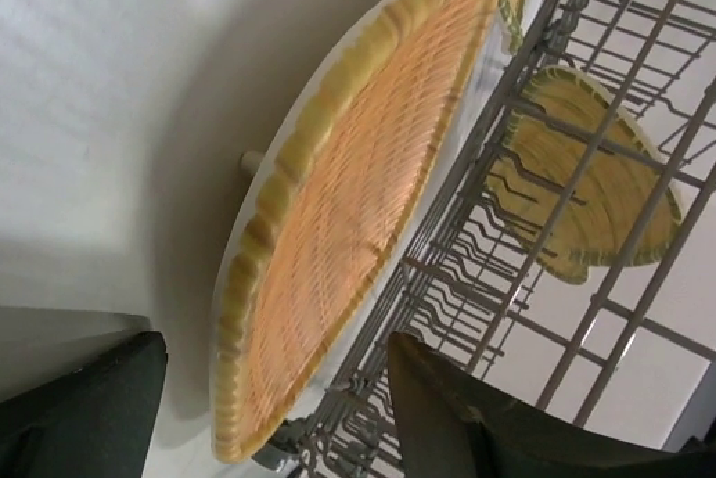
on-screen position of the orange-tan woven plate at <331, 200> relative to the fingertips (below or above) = above
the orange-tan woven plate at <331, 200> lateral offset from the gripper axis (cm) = 2 to the right
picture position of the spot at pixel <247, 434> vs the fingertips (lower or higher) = lower
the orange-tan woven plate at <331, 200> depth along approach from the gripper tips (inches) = 4
